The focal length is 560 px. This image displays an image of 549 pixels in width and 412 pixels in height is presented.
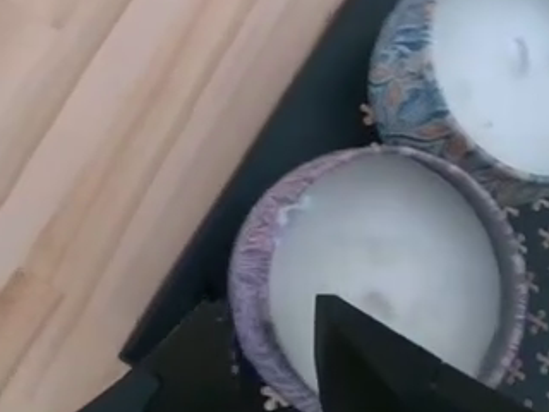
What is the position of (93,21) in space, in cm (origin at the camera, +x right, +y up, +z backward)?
(-9.2, 9.3, -27.6)

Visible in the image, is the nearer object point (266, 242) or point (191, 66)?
point (266, 242)

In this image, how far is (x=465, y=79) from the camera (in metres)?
0.13

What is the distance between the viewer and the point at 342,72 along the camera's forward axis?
159mm

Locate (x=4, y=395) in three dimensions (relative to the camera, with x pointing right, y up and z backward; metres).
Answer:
(-0.125, -0.087, -0.242)

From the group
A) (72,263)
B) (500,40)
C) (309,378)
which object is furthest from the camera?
(72,263)

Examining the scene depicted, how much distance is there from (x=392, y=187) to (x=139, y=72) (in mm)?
193

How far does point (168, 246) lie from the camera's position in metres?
0.27

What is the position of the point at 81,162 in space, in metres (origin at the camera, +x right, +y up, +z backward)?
(-0.095, 0.021, -0.265)

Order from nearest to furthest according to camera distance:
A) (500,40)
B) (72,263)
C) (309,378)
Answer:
1. (309,378)
2. (500,40)
3. (72,263)

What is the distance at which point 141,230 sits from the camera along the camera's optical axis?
0.27 meters

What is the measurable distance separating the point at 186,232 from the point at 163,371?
206mm

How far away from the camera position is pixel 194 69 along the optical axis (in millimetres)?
286

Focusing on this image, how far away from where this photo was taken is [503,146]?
0.414ft

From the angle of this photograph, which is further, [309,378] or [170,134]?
[170,134]

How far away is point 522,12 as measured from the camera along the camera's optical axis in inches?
5.25

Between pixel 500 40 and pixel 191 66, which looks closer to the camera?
pixel 500 40

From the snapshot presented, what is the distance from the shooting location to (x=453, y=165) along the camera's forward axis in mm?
126

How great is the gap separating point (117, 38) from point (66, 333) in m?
0.15

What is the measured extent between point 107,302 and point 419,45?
0.631ft

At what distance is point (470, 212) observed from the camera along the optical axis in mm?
126

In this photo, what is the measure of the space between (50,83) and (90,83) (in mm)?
19
